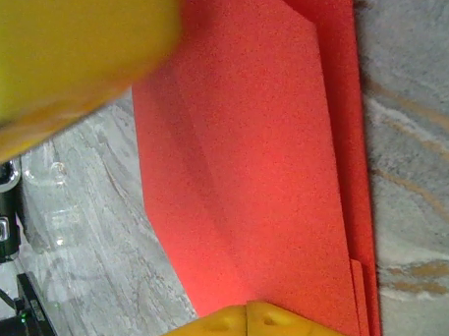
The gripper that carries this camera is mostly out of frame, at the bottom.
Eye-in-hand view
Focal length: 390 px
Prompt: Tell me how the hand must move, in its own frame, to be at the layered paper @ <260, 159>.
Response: right: 3 mm, up: 39 mm and forward: 9 mm

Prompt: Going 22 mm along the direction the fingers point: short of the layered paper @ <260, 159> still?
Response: no

